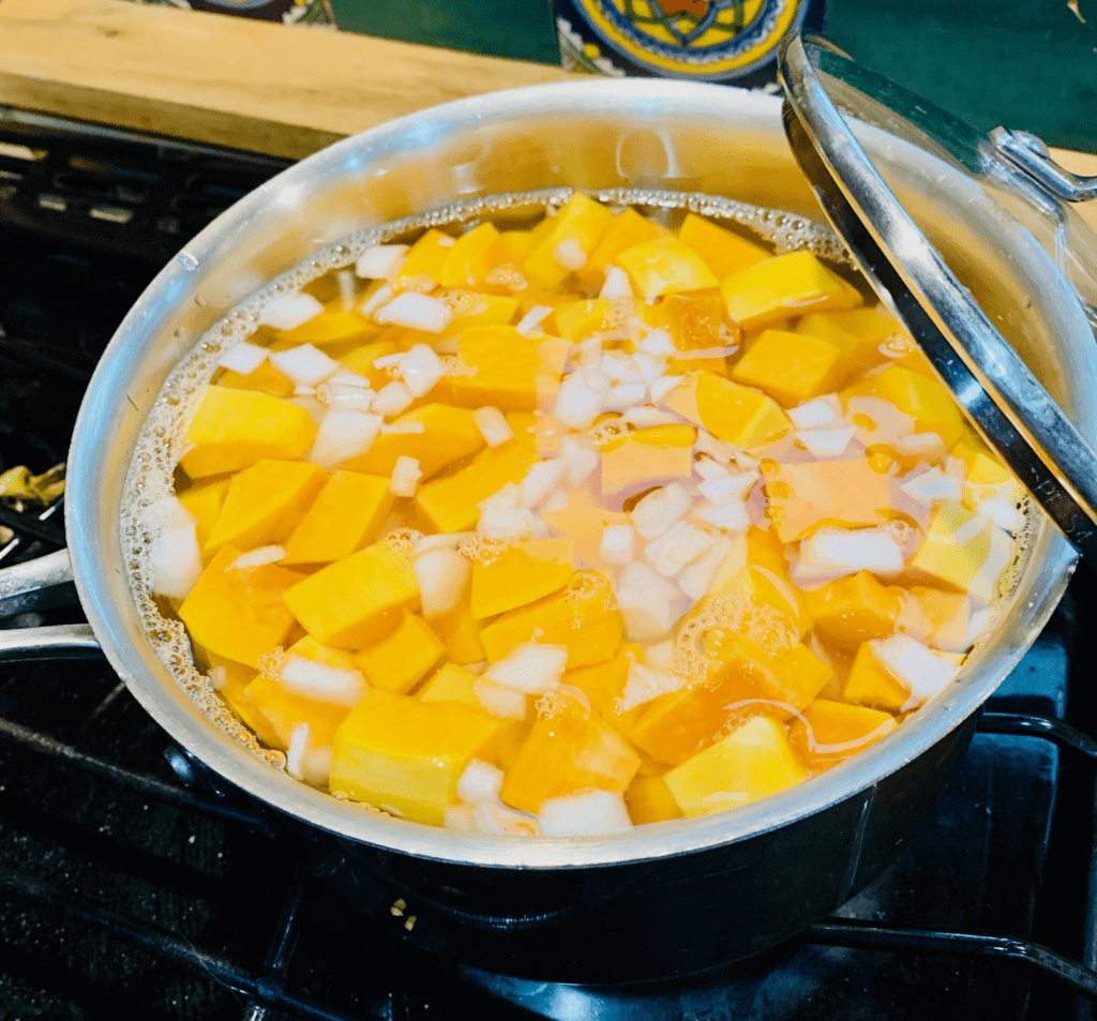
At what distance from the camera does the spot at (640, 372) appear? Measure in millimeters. Depth: 464 millimeters.
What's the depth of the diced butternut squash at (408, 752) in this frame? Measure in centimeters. Somewhere near 37.1 centimeters.
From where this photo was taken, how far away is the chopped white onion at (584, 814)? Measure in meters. 0.370 meters from the camera.
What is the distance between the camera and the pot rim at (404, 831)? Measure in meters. The camera is 0.327 meters from the pot rim at (404, 831).
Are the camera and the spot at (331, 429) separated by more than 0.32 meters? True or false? True.
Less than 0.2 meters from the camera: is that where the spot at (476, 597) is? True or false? False.
